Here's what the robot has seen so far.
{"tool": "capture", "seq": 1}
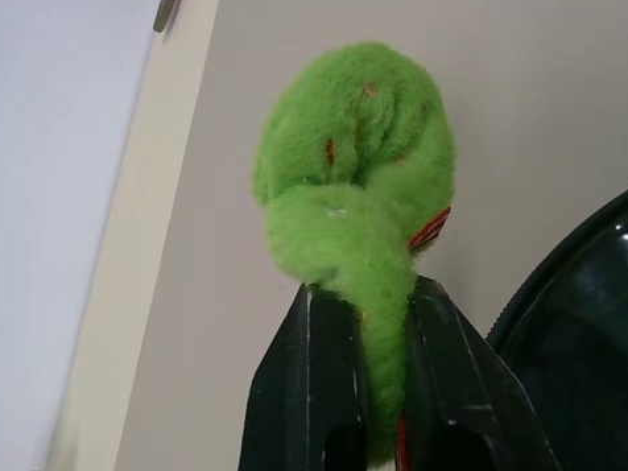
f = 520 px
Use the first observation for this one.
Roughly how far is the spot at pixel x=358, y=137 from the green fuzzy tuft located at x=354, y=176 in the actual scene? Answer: Measured in 3D, the distance from the spot at pixel x=358, y=137 to the green fuzzy tuft located at x=354, y=176 is 0.007 metres.
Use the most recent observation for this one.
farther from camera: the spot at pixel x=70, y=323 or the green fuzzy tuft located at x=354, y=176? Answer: Comparing how far the spot at pixel x=70, y=323 and the green fuzzy tuft located at x=354, y=176 are from the camera, the farther is the spot at pixel x=70, y=323.
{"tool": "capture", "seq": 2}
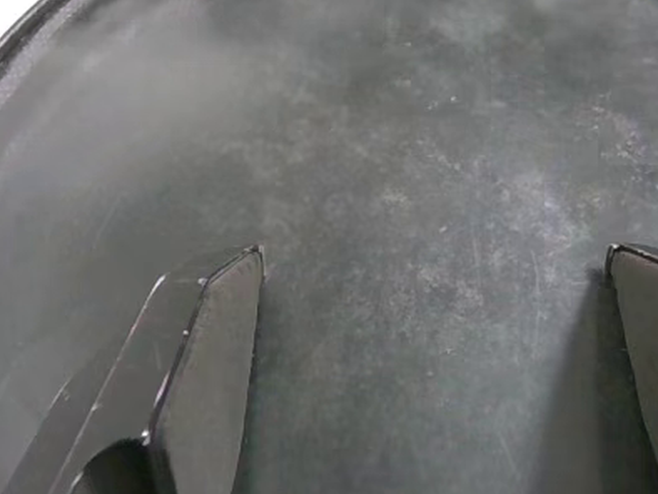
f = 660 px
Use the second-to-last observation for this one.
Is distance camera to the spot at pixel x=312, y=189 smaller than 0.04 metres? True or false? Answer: false
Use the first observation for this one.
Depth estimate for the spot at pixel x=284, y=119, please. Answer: As far as I can tell, the spot at pixel x=284, y=119 is 0.094 metres from the camera.
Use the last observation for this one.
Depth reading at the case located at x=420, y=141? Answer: The case located at x=420, y=141 appears at a camera distance of 0.131 metres.
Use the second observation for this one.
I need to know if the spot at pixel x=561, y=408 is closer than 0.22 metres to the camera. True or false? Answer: true
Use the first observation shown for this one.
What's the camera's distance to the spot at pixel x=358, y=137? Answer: The spot at pixel x=358, y=137 appears at a camera distance of 0.096 metres.
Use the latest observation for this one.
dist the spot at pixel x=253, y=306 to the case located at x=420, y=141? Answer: Going straight from the spot at pixel x=253, y=306 to the case located at x=420, y=141 covers 0.050 metres.
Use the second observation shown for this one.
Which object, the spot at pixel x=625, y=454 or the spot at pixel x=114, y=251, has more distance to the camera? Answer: Looking at the spot at pixel x=625, y=454 and the spot at pixel x=114, y=251, the one further back is the spot at pixel x=114, y=251.
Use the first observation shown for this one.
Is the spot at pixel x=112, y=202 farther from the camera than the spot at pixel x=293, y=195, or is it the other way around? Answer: Out of the spot at pixel x=112, y=202 and the spot at pixel x=293, y=195, the one further from the camera is the spot at pixel x=112, y=202.
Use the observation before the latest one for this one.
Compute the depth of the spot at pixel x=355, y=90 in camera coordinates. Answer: The spot at pixel x=355, y=90 is at a depth of 0.096 metres.
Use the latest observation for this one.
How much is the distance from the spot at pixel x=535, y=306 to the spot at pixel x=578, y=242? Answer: The vector from the spot at pixel x=535, y=306 to the spot at pixel x=578, y=242 has a length of 0.016 metres.
